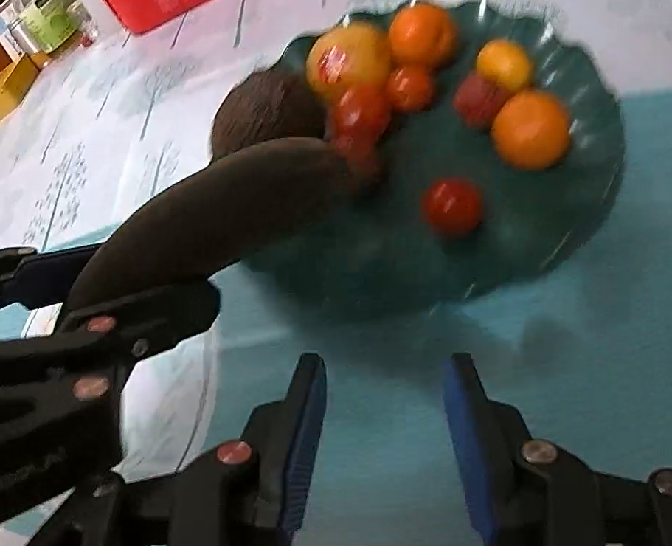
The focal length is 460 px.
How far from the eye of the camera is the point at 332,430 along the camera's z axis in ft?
0.627

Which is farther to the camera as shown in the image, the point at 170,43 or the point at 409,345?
the point at 170,43

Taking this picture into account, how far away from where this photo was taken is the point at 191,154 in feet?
1.029

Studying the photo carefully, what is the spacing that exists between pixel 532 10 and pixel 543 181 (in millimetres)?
184

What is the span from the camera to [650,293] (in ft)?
0.553

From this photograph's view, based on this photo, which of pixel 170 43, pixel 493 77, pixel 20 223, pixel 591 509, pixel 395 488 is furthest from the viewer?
pixel 170 43

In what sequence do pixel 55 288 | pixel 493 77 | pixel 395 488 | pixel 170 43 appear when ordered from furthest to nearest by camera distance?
1. pixel 170 43
2. pixel 493 77
3. pixel 395 488
4. pixel 55 288

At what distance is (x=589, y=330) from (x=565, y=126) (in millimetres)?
97

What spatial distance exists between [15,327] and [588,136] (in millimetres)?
419

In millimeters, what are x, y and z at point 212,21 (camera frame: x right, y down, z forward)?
(-141, -269, 424)

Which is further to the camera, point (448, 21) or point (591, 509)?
point (448, 21)

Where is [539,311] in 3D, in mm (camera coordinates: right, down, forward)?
(89, 18, 185)

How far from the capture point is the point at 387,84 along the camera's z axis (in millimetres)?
243

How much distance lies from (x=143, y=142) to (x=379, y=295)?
0.269m

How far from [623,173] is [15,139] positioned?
2.194 feet

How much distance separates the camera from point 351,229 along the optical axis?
23.0 centimetres

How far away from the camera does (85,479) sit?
70 millimetres

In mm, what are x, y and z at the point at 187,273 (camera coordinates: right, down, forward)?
(-43, 0, 126)

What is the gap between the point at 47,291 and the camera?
134 mm

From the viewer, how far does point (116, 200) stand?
12.58 inches

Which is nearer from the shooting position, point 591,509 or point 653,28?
point 591,509

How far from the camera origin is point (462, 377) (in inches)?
4.12

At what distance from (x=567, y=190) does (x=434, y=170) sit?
7.2cm
